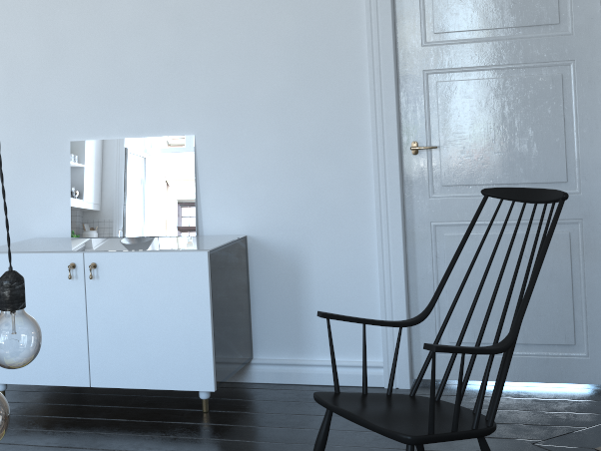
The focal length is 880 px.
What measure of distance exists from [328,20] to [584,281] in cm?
168

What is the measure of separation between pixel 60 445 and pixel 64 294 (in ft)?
2.27

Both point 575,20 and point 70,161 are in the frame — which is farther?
point 70,161

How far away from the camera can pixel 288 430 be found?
374 centimetres

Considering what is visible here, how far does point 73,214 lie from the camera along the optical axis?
15.0 feet

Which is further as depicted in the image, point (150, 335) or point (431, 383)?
point (150, 335)

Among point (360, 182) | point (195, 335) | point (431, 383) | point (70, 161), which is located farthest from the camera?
point (70, 161)

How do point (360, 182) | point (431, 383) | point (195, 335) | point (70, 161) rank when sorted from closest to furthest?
point (431, 383) < point (195, 335) < point (360, 182) < point (70, 161)

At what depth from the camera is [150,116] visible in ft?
14.5

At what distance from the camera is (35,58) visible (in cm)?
456

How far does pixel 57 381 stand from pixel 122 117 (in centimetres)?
134

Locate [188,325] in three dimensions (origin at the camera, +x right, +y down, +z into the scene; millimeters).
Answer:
(-493, 435, 3900)

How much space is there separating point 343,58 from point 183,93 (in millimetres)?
841

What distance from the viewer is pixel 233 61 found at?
429cm

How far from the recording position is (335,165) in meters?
4.22

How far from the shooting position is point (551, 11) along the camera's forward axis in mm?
3941

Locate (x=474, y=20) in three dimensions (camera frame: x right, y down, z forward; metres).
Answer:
(0.81, -0.95, 4.03)

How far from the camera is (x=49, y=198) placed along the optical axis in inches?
182

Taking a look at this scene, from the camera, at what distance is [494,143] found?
13.4 feet

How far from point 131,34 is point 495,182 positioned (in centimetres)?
196

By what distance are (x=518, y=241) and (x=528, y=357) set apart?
0.53 meters

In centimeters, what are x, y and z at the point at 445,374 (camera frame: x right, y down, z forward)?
(48, 49, 298)

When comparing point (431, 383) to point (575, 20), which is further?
point (575, 20)
